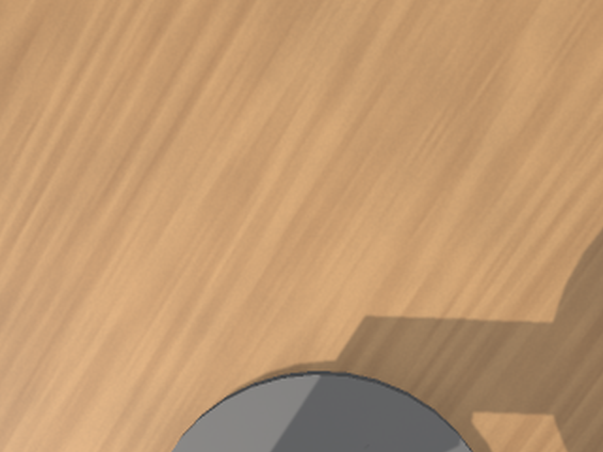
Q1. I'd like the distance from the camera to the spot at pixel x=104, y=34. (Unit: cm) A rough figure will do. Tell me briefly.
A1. The camera is 18 centimetres from the spot at pixel x=104, y=34.

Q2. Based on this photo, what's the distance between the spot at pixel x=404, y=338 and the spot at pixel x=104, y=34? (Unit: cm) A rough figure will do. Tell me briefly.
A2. They're about 10 centimetres apart.

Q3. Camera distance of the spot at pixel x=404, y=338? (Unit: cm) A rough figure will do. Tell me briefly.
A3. Estimated at 18 centimetres.

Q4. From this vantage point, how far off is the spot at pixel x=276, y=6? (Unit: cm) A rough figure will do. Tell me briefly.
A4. I'd say 18 centimetres.

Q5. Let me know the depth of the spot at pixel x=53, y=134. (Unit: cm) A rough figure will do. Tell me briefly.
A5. Close to 18 centimetres.

